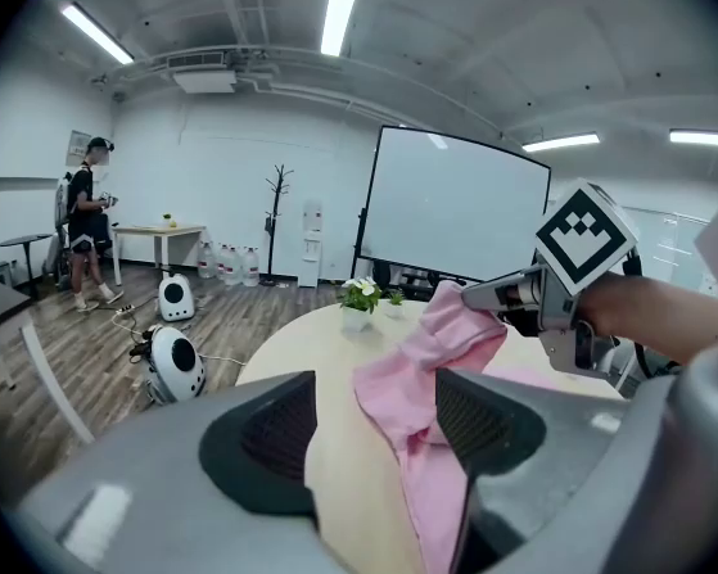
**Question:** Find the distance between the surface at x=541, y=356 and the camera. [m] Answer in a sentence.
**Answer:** The surface at x=541, y=356 lies at roughly 0.46 meters from the camera.

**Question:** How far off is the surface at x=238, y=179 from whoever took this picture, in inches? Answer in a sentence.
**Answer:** Relative to the camera, the surface at x=238, y=179 sits at a depth of 95 inches.

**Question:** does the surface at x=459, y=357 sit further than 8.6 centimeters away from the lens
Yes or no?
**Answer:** Yes

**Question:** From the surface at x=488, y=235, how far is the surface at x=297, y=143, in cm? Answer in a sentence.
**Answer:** The distance from the surface at x=488, y=235 to the surface at x=297, y=143 is 290 centimeters.

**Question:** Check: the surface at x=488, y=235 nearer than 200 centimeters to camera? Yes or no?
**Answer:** Yes

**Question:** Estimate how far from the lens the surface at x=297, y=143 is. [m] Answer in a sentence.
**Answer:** The surface at x=297, y=143 sits 2.44 meters from the camera.

